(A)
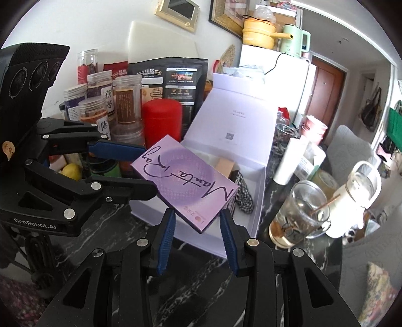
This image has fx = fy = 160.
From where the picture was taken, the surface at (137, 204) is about 24.7cm away.
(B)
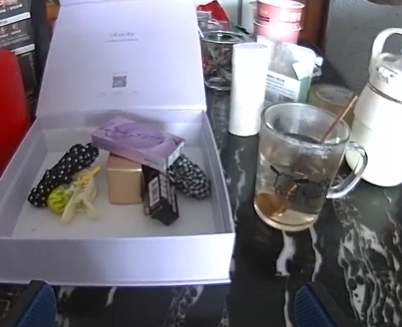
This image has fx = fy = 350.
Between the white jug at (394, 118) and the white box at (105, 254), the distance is 34.1cm.
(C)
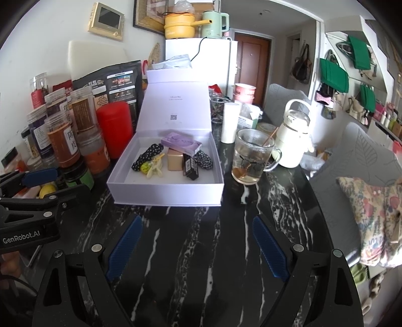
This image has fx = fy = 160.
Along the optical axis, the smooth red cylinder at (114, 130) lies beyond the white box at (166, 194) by 8.0cm.
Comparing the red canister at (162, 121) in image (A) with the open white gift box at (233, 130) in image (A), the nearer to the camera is the red canister.
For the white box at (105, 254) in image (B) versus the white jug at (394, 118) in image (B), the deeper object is the white jug.
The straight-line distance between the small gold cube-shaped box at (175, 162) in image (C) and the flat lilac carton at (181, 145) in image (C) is 4.3cm.
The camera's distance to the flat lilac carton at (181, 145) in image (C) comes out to 35.5cm.
